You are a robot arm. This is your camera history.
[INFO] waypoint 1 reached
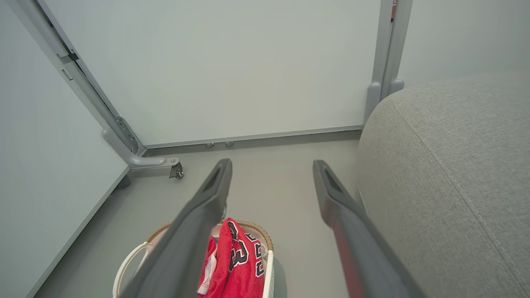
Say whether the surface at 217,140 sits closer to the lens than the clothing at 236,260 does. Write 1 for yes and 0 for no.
0
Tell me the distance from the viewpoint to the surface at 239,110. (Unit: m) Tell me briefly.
Looks like 0.740 m.
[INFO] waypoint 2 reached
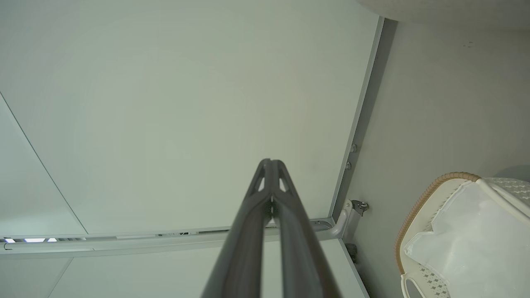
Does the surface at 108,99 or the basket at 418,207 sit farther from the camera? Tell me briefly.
Farther: the surface at 108,99
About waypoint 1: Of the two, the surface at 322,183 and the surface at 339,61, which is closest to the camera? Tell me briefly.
Looks like the surface at 322,183.
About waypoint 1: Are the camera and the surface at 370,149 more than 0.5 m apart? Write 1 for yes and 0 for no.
0
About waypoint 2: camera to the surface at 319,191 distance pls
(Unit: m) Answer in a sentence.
The surface at 319,191 sits about 0.921 m away.
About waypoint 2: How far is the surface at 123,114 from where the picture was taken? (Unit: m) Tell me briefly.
0.644 m from the camera.
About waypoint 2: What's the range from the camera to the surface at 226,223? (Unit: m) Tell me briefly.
0.953 m or so.
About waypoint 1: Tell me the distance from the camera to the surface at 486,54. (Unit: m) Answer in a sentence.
I'd say 0.535 m.
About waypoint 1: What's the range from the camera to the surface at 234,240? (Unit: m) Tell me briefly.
Roughly 0.412 m.
